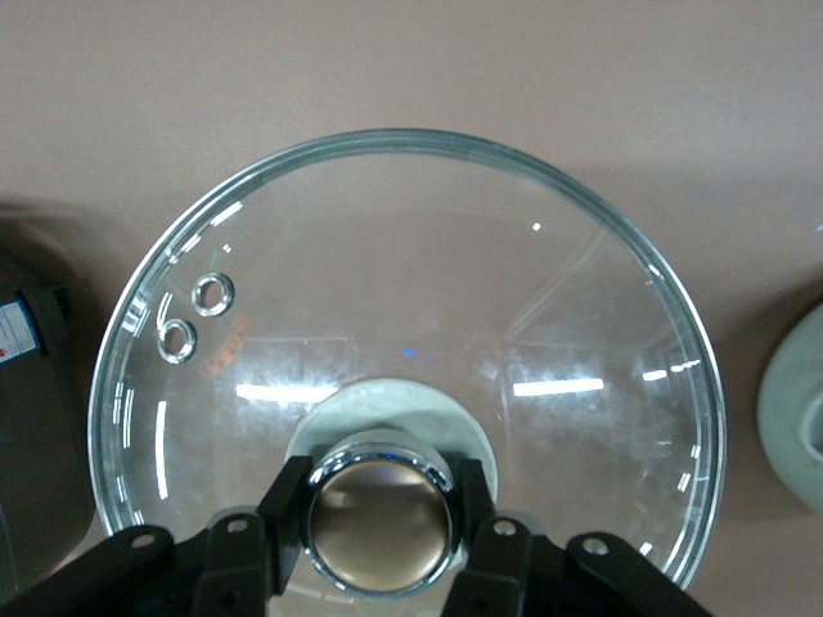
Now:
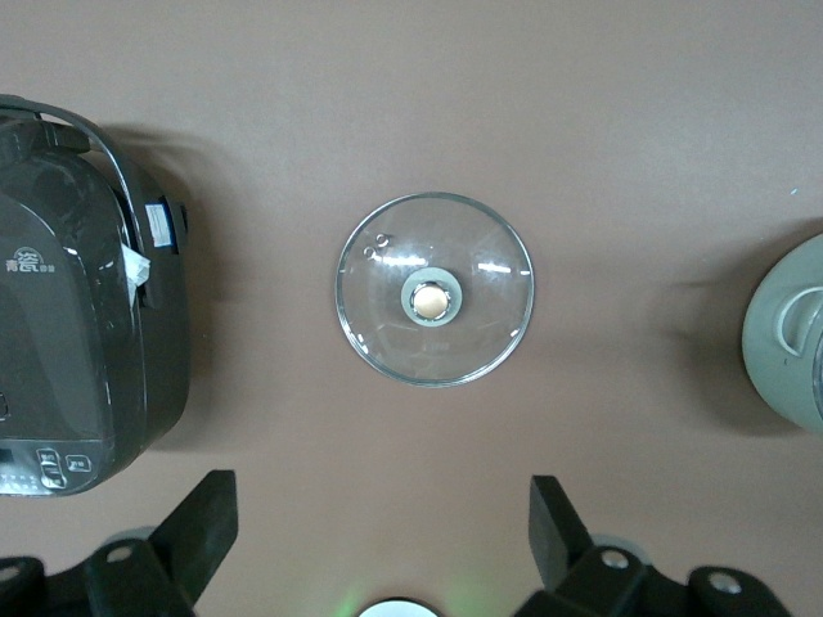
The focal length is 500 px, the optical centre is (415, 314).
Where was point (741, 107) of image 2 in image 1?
[747, 127]
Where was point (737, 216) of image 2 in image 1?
[746, 266]
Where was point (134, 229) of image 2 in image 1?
out of view
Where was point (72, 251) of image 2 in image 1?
out of view
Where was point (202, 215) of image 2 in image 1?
[90, 295]
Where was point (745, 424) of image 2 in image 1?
[764, 512]
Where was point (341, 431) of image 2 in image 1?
hidden
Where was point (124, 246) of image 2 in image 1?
out of view
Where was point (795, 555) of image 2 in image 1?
out of view
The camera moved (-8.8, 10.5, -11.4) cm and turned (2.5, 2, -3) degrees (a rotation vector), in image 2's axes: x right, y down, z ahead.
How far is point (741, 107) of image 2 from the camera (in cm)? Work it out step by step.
In image 1: (747, 127)
Lens distortion: small
Corrected for the turn = (747, 127) rotated by (-2.5, -2, 3) degrees = (726, 172)
Shift in y = 172 - 107 = 65 px
Pixels from centre = 172 - 314 = -142 px
Depth = (focal length * move down - pixels from centre * move ahead) / shift = (500 * 10.5 - (-142) * (-11.4)) / 65 = (5250 - 1618.8) / 65 = 3631.2 / 65 = 55.9 cm
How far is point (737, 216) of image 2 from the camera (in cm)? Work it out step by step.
In image 1: (746, 266)
Lens distortion: small
Corrected for the turn = (746, 266) rotated by (-2.5, -2, 3) degrees = (722, 305)
Shift in y = 305 - 216 = 89 px
Pixels from centre = 305 - 314 = -9 px
Depth = (focal length * move down - pixels from centre * move ahead) / shift = (500 * 10.5 - (-9) * (-11.4)) / 89 = (5250 - 102.6) / 89 = 5147.4 / 89 = 57.8 cm
